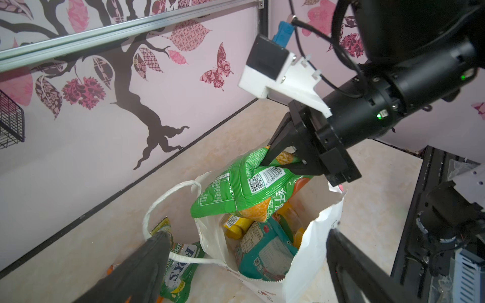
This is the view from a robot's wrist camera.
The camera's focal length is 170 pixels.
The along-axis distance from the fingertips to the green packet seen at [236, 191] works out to 7.8cm.
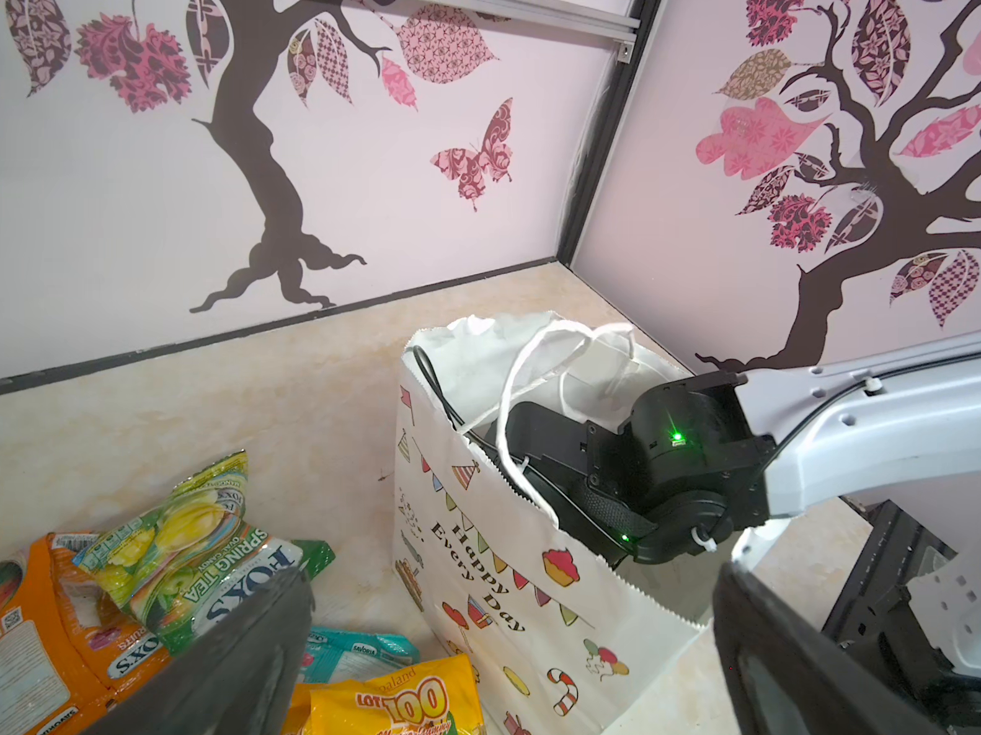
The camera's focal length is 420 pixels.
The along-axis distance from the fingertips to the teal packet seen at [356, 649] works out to 15.4cm.
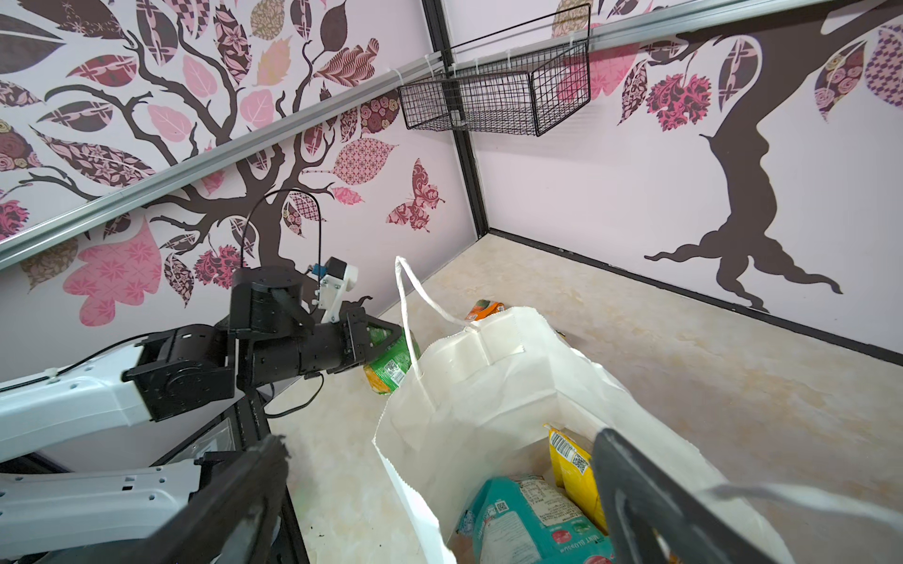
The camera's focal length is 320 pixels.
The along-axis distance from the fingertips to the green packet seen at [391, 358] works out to 29.8cm.
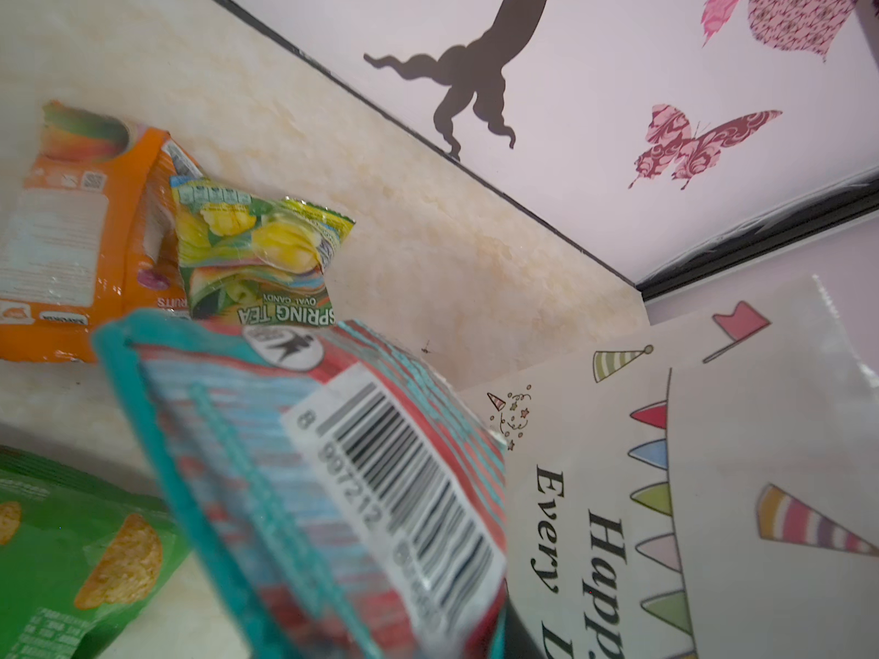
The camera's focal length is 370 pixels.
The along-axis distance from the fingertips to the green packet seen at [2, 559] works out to 2.5cm.
